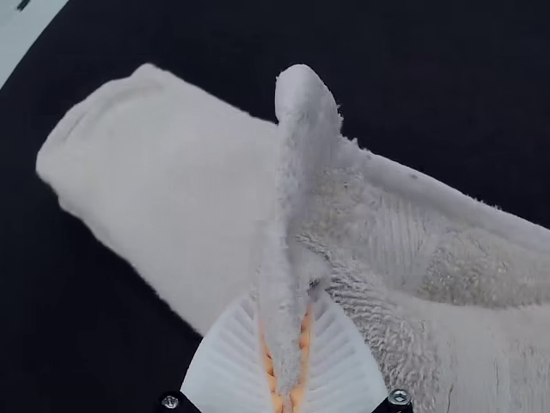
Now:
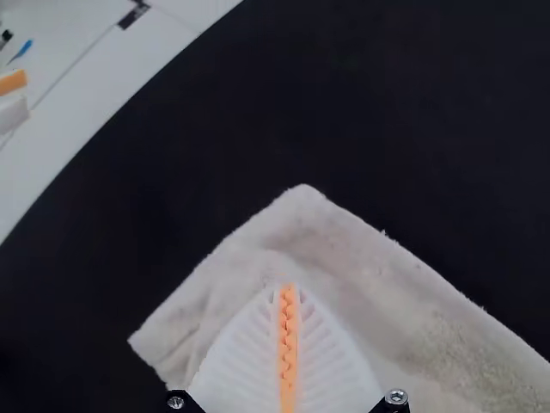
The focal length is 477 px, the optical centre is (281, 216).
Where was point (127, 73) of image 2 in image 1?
[26, 39]
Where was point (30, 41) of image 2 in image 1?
out of view
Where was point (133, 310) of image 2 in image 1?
[35, 185]
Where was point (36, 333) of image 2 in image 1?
out of view
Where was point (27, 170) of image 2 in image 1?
out of view
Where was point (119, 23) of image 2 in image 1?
[18, 8]
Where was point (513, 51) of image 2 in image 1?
out of view
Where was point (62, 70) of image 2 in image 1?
out of view
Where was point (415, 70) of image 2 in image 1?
out of view
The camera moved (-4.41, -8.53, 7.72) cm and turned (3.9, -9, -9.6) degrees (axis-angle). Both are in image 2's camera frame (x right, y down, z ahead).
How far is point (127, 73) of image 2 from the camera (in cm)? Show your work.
Match in image 1: (26, 39)
Lens distortion: too large to triangulate
Depth ~ 46.1 cm
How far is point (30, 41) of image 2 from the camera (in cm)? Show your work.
Match in image 1: out of view, so can't triangulate
Depth ~ 82.9 cm
